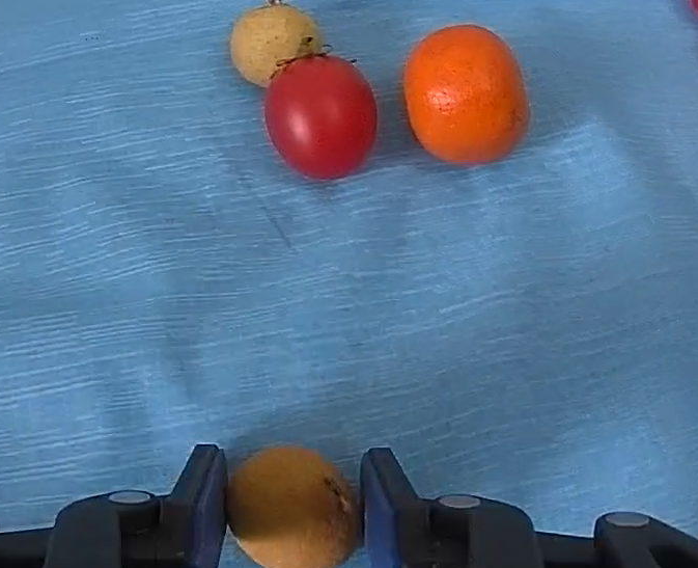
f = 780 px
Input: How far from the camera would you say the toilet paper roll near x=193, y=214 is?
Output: Toilet paper roll not visible
Input: Point to a tan longan.
Output: x=295, y=510
